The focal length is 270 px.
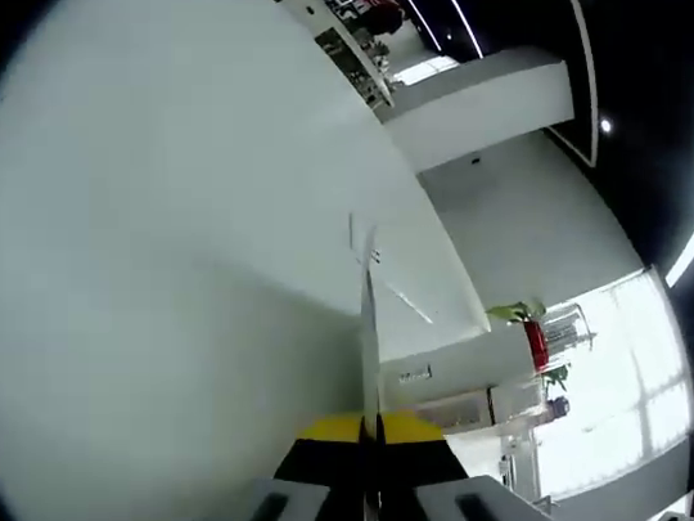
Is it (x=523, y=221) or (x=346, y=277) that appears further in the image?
(x=523, y=221)

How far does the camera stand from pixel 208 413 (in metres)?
0.087

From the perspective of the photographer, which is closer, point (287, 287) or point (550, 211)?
point (287, 287)

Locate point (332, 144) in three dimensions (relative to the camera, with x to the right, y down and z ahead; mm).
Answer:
(-20, -145, 319)

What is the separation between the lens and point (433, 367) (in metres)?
0.175

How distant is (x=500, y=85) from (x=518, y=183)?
1.214 m

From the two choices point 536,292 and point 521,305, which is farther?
point 536,292

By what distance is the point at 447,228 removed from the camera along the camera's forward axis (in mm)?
2830

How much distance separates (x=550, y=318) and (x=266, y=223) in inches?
7.89

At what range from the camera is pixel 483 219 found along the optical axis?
2624 millimetres

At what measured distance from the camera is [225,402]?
9.6cm

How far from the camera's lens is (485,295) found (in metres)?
2.273

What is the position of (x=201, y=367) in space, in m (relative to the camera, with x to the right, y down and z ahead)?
(-0.061, 0.042, 0.094)

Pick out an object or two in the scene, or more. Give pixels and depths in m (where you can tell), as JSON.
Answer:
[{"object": "white pillar", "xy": [491, 109], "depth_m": 1.967}, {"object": "bright window", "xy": [613, 373]}]

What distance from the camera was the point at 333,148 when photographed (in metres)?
0.319

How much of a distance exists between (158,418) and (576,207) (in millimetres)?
3190

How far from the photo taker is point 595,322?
61.33 inches

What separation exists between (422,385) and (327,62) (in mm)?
659
